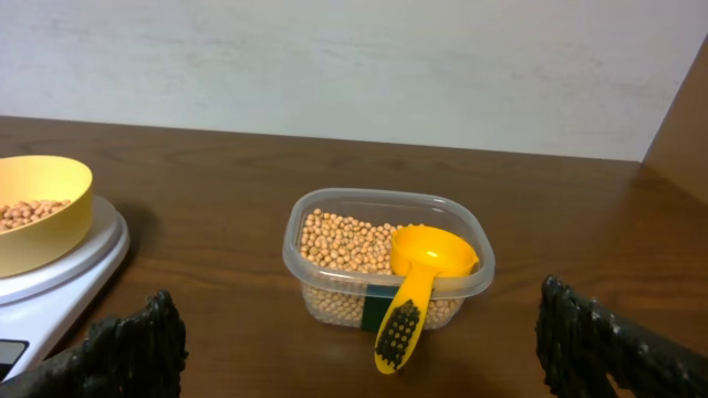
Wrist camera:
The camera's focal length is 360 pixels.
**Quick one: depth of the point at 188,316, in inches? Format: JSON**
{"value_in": 11.4}

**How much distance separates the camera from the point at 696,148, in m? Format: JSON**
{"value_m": 0.582}

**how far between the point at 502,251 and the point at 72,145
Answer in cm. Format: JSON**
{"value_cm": 60.5}

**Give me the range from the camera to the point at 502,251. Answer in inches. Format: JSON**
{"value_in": 15.8}

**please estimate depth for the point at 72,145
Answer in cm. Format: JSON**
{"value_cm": 52.0}

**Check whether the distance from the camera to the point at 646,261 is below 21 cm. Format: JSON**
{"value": false}

